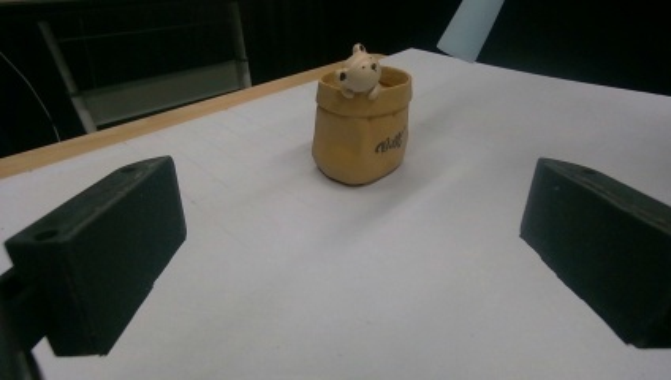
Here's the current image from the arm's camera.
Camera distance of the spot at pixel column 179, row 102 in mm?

1672 mm.

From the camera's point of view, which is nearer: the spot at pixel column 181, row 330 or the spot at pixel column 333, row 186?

The spot at pixel column 181, row 330 is nearer.

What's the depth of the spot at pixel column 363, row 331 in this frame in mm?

Approximately 177 mm.

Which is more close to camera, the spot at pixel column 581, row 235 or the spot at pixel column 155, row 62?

The spot at pixel column 581, row 235 sits closer.

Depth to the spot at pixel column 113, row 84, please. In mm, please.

It's roughly 1466 mm from the lens.

